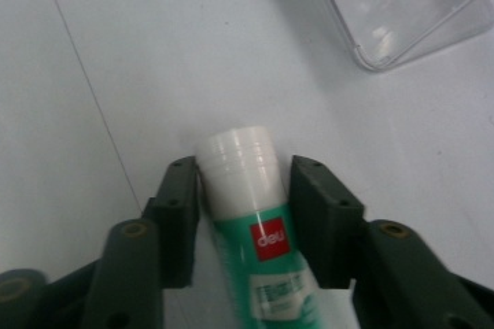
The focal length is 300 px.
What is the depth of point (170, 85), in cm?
11.5
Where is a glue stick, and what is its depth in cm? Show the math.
Location: (268, 270)
Edges: (219, 244), (291, 224)
Size in the image = √((291 - 219)² + (244 - 224)²) = 75 px
True size ≈ 2.3 cm
Depth = focal length · true size / size in the image = 300 · 2.3 / 75 = 9.2 cm
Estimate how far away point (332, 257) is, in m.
0.069
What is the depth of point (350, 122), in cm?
11.4
